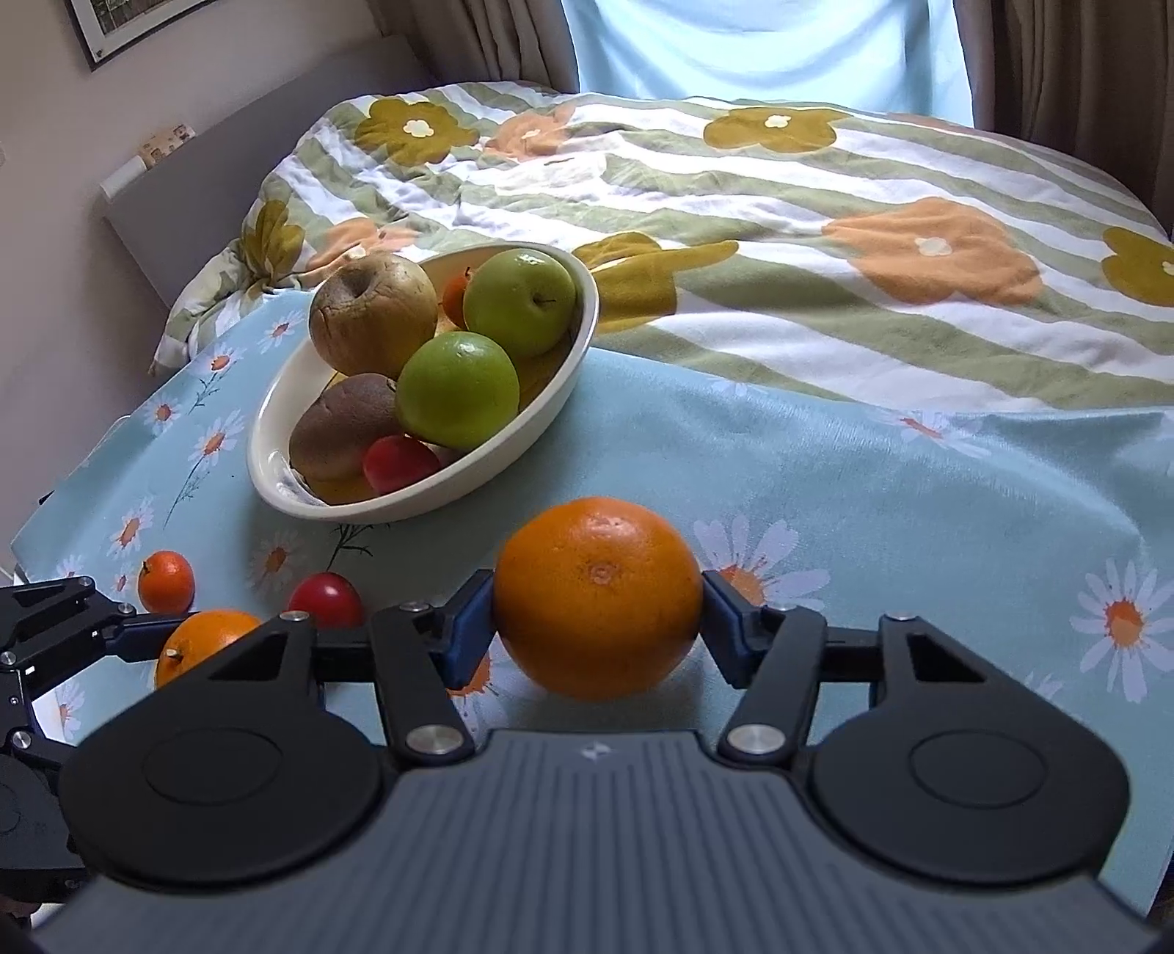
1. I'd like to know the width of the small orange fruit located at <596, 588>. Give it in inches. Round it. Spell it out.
Two inches
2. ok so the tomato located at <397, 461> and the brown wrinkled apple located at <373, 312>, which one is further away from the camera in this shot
The brown wrinkled apple
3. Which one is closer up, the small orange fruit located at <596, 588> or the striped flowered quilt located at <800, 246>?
The small orange fruit
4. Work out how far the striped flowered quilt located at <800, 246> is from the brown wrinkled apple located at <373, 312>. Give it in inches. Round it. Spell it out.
Twenty inches
